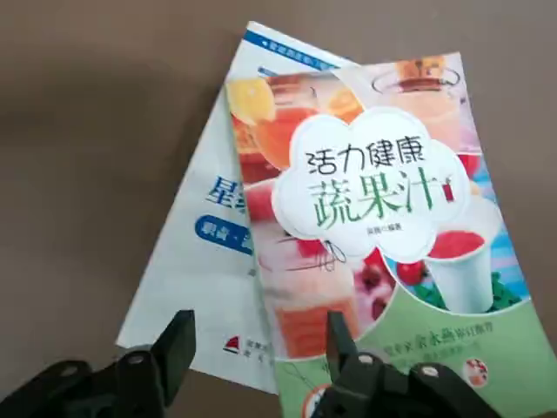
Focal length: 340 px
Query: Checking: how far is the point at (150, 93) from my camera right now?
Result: ~26.7 cm.
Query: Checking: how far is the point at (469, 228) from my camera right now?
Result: ~23.8 cm.
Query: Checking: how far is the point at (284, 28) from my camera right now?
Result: ~28.9 cm.
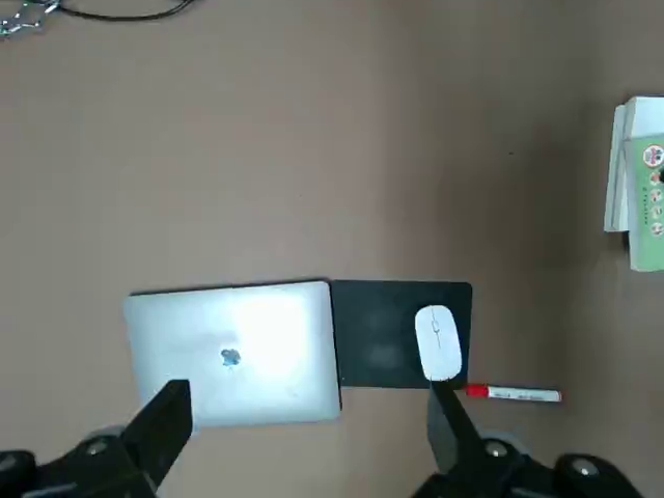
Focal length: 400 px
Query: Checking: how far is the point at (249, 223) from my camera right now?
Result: ~58.1 cm.
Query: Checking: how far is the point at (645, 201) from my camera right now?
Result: ~52.0 cm.
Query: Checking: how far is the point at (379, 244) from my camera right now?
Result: ~58.0 cm.
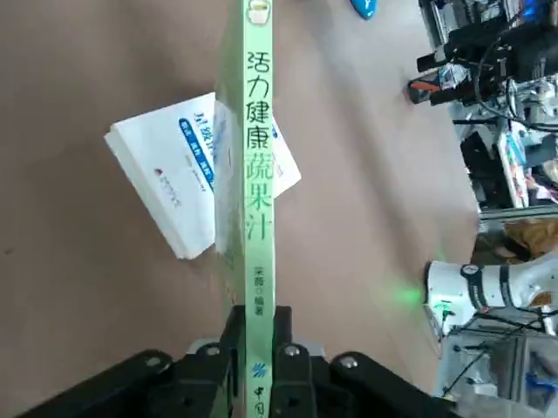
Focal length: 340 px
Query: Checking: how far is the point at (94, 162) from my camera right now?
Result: ~38.2 cm.
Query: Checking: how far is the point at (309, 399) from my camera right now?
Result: ~8.0 cm.
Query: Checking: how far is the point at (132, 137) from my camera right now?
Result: ~37.7 cm.
